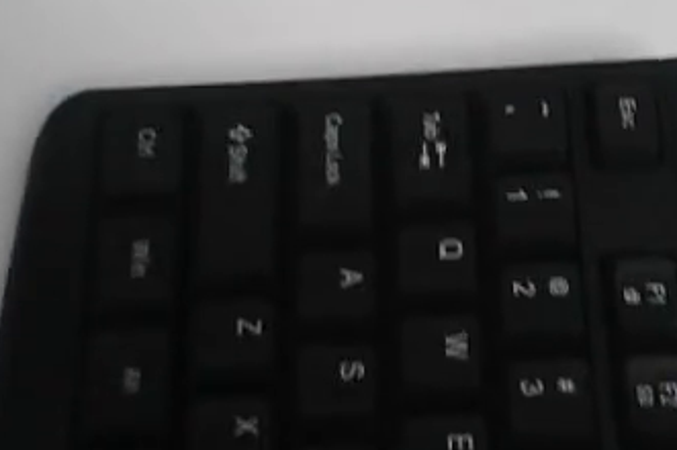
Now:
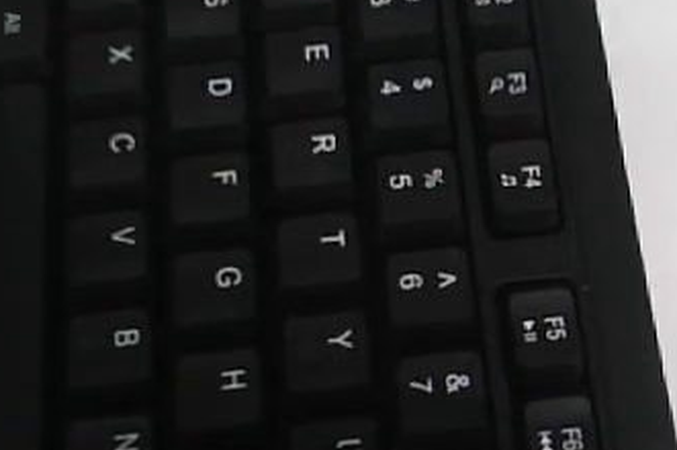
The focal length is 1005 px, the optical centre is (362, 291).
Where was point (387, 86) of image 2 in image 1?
out of view
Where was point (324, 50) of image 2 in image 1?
[468, 447]
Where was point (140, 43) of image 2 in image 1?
[268, 420]
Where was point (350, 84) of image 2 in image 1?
out of view
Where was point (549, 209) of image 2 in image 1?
out of view
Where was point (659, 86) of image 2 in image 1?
out of view
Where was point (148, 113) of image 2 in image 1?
out of view
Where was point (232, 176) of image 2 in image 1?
out of view
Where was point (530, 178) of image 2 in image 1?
out of view
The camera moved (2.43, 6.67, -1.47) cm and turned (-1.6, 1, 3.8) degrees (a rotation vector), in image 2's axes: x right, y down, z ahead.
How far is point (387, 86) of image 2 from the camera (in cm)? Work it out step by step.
In image 1: out of view, so can't triangulate
Depth ≈ 18.8 cm
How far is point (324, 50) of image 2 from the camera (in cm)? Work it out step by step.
In image 1: (468, 447)
Lens distortion: small
Without the rotation = (468, 447) rotated by (1.6, -1, -3.8) degrees = (459, 411)
Shift in y = 411 - 50 = 361 px
Pixels from centre = 411 - 291 = 120 px
Depth = (focal length · move down - pixels from centre · move ahead) / shift = (1005 · 6.67 - 120 · (-1.47)) / 361 = (6703.35 - (-176.4)) / 361 = 6879.75 / 361 = 19.1 cm
